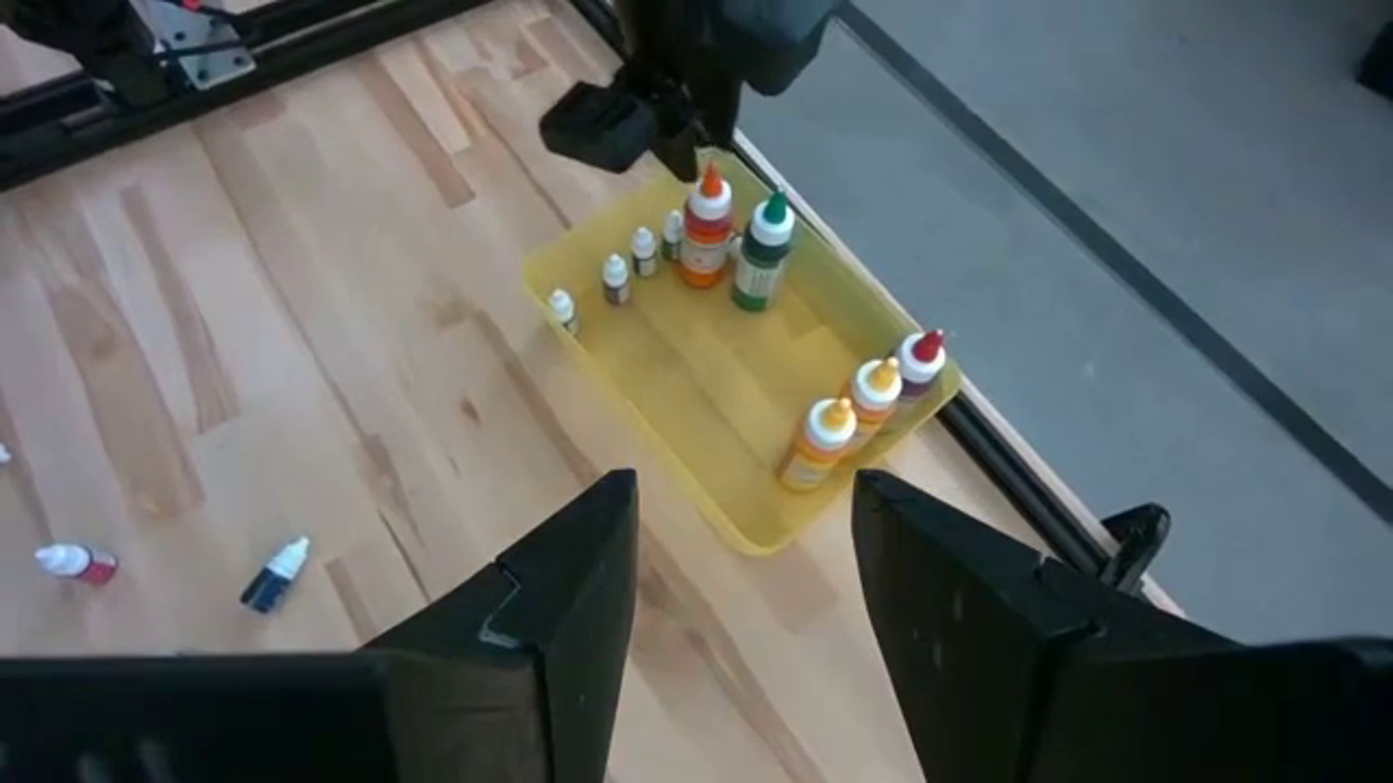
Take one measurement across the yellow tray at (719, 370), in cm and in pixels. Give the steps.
True size ≈ 18.8 cm
Edge pixels: (639, 419), (830, 248)
Size in the image = √((830 − 639)² + (419 − 248)²) = 256 px
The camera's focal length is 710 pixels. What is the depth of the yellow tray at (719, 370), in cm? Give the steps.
Depth = focal length × true size ÷ size in the image = 710 × 18.8 ÷ 256 = 52.1 cm
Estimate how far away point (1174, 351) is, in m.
1.57
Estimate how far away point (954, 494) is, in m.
0.49
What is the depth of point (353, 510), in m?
0.47
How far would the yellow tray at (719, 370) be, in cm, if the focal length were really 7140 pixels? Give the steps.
Depth = focal length × true size ÷ size in the image = 7140 × 18.8 ÷ 256 = 524.3 cm
